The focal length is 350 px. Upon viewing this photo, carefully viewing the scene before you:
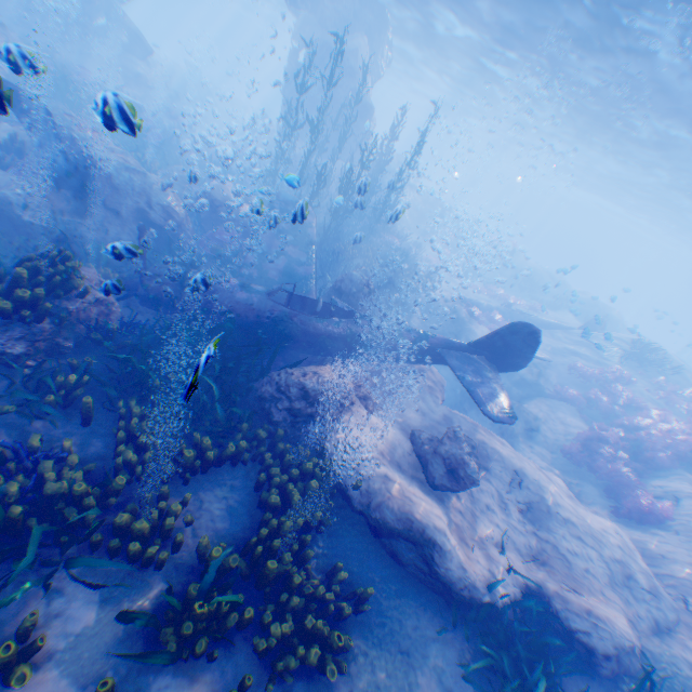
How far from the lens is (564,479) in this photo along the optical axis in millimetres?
12625

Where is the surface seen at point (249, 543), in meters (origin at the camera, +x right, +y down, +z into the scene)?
(-1.39, 2.83, 4.96)

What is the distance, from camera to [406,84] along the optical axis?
44.5 meters

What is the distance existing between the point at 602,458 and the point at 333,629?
511 inches

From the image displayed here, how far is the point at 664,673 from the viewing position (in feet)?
20.0

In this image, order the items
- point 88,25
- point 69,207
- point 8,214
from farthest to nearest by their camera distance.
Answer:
point 88,25, point 69,207, point 8,214

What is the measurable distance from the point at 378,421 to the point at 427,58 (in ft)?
111

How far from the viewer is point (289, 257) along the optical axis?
12.1m

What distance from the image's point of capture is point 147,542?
192 inches

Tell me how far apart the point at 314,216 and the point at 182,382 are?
9507 mm

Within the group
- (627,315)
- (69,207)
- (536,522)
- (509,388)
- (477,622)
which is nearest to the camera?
(477,622)

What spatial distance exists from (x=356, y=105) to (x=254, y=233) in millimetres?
9356

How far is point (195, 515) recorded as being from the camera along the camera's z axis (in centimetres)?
543

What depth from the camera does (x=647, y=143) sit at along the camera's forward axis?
72.4 ft

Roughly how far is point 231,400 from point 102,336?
110 inches

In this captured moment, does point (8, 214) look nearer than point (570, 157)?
Yes

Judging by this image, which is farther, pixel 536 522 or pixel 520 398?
pixel 520 398

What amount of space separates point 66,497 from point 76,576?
3.20 feet

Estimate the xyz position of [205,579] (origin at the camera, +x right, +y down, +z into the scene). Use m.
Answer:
(-1.78, 2.96, 4.40)

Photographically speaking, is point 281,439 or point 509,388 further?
point 509,388

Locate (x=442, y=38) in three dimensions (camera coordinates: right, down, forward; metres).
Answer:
(6.45, -20.50, 23.06)

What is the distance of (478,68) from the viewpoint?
25031 mm

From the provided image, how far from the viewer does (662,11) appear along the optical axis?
1118 cm
